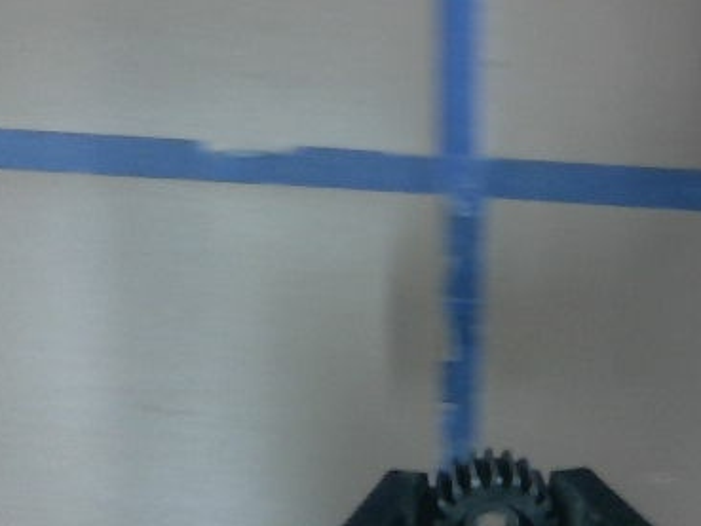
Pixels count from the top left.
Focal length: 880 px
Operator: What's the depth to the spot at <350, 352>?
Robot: ~22.7 cm
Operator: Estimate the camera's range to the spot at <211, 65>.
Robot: ~21.6 cm
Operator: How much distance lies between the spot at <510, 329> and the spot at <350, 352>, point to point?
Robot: ~4.1 cm
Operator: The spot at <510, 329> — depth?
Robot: ~22.0 cm
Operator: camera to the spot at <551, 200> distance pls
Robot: ~21.2 cm
